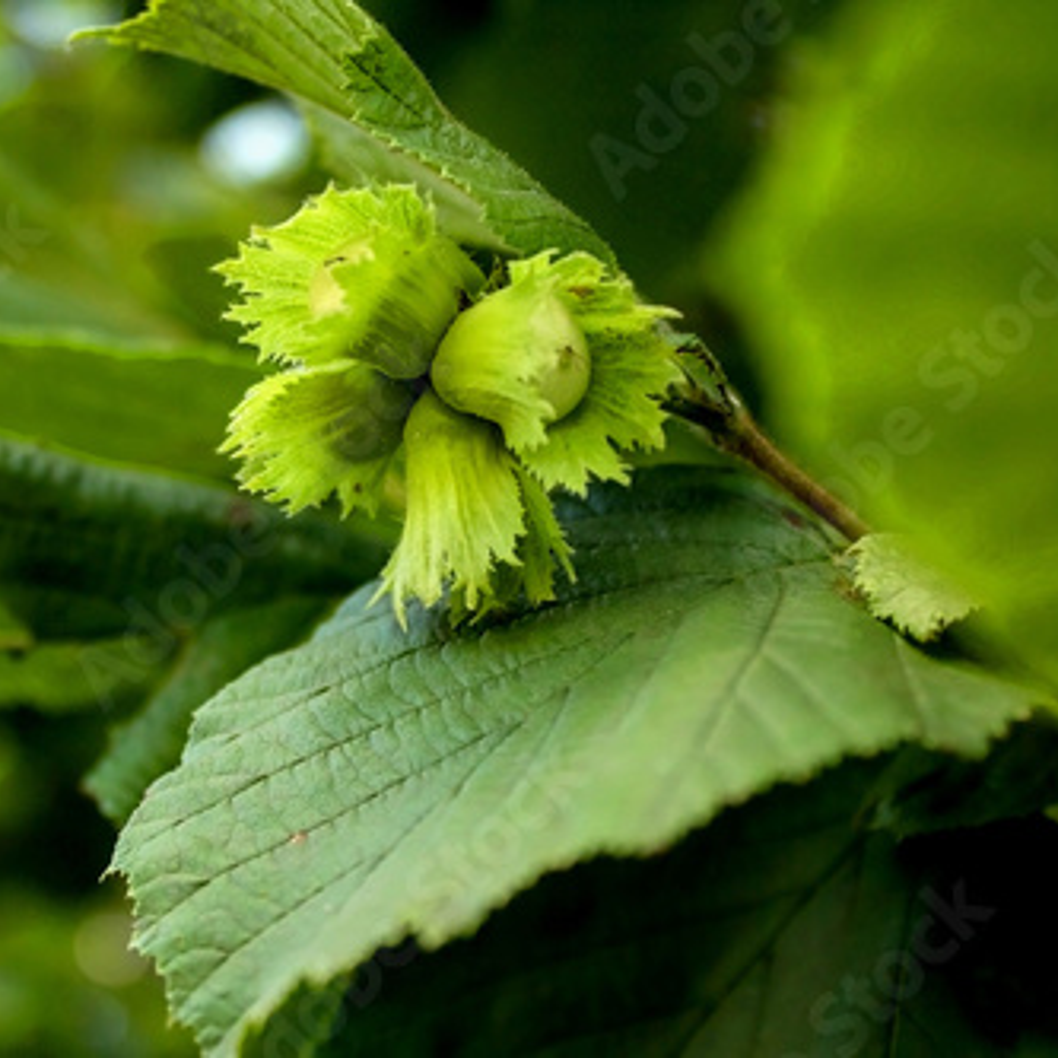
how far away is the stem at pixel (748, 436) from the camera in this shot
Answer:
28.3 centimeters
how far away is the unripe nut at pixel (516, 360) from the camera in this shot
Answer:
26.4 centimeters
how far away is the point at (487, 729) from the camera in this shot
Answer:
27.0 centimeters
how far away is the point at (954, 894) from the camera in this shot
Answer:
29.7 centimeters
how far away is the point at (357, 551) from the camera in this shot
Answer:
36.7 centimeters
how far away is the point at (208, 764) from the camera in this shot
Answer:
28.1 centimeters
